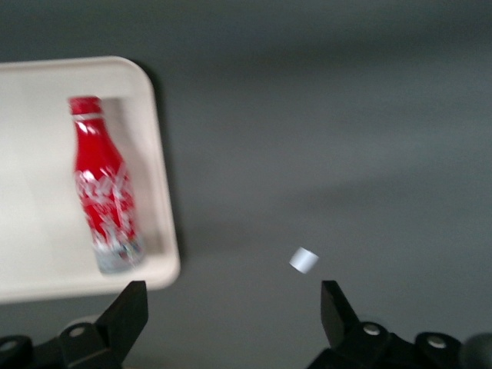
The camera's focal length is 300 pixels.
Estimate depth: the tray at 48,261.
~35.9 cm.
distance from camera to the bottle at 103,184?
~29.4 cm.
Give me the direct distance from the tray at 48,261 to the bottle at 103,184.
~15.3 cm.
